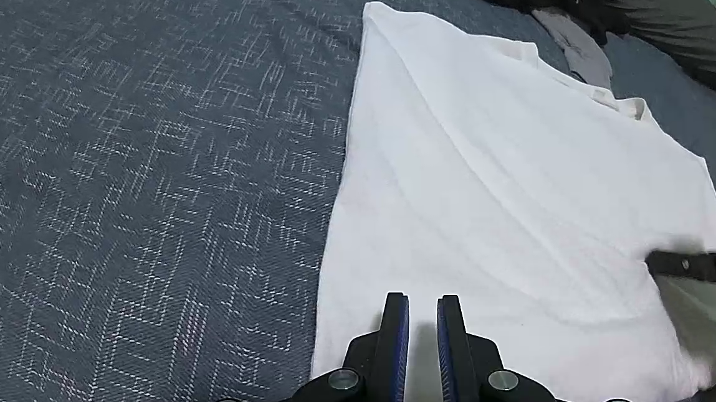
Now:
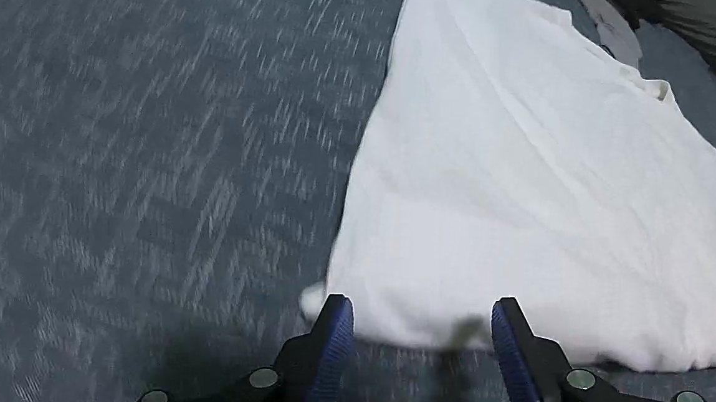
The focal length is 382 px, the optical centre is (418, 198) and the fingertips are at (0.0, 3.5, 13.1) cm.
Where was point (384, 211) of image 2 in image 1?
[358, 308]
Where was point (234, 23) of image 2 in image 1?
[184, 115]
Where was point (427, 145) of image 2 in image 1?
[395, 228]
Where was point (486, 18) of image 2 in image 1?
[446, 68]
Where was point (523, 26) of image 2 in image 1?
[486, 68]
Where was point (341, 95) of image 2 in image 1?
[301, 185]
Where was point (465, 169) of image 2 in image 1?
[437, 247]
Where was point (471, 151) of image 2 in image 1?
[442, 225]
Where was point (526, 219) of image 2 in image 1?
[501, 290]
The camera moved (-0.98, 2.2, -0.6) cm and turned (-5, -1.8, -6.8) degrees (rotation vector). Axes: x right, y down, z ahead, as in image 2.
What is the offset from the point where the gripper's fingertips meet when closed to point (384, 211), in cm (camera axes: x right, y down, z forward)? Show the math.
Same point in image 1: (358, 308)
Lens distortion: small
Without the rotation = (358, 308) rotated by (5, 1.8, 6.8) degrees = (361, 265)
Parallax in y = 265 - 211 = 54 px
Pixels from centre = 265 - 198 = 67 px
Depth = (focal length * move down - pixels from centre * move ahead) / parallax = (382 * 2.2 - 67 * (-0.6)) / 54 = (840.4 - (-40.2)) / 54 = 880.6 / 54 = 16.3 cm
Right of the camera = (x - centre x) * depth / focal length = (384 - 418) * 16.3 / 382 = -1.5 cm
Down from the camera = (y - centre y) * depth / focal length = (211 - 198) * 16.3 / 382 = 0.6 cm
Offset = (right, down, depth) - fingertips = (-1.5, 0.6, 16.3) - (0.0, 3.5, 13.1) = (-1.5, -2.9, 3.2) cm
Would closing now pinch that exact spot? no
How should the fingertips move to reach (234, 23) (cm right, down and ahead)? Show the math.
Same point in image 1: (184, 115)
Lens distortion: too large to triangulate
Depth ~ 16.5 cm
Right of the camera ~ -9.5 cm
Down from the camera ~ -9.0 cm
Offset = (right, down, depth) - fingertips = (-9.5, -9.0, 16.5) - (0.0, 3.5, 13.1) = (-9.5, -12.5, 3.4) cm
Would closing now pinch that exact spot? no
